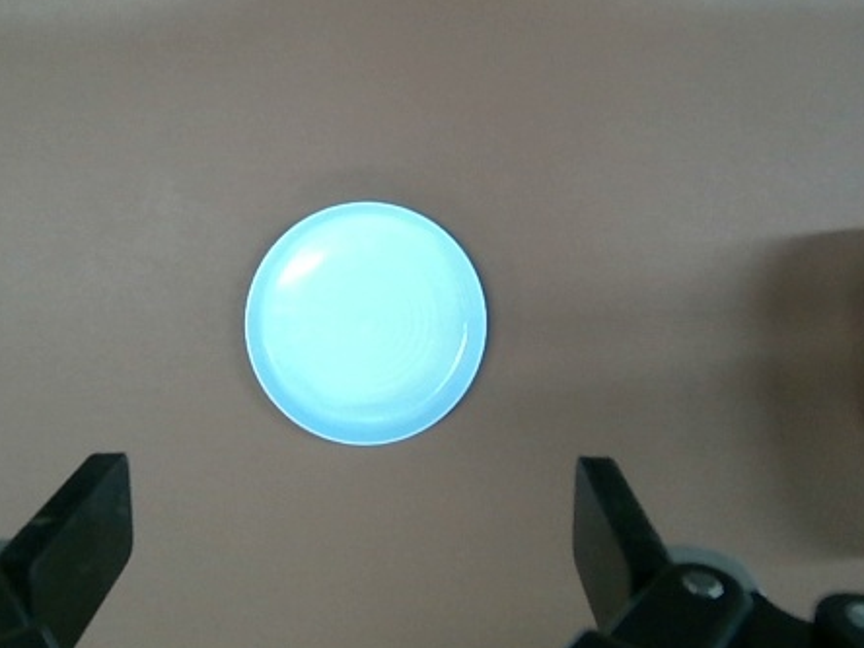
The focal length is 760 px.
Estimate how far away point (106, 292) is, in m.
0.60
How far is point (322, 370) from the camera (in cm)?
59.0
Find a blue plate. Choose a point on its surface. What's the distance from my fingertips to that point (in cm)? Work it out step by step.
Where the fingertips would meet: at (351, 499), depth ~ 16.4 cm
Blue plate: at (368, 320), depth ~ 59.3 cm
Forward = object depth - fingertip depth = 59.3 - 16.4 = 42.9 cm
Right of the fingertips ~ -1.4 cm
Down from the fingertips ~ 2.0 cm
Distance = sqrt(forward**2 + right**2 + down**2) = sqrt(42.9**2 + (-1.4)**2 + 2.0**2) = 43.0 cm
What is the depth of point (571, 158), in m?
0.61
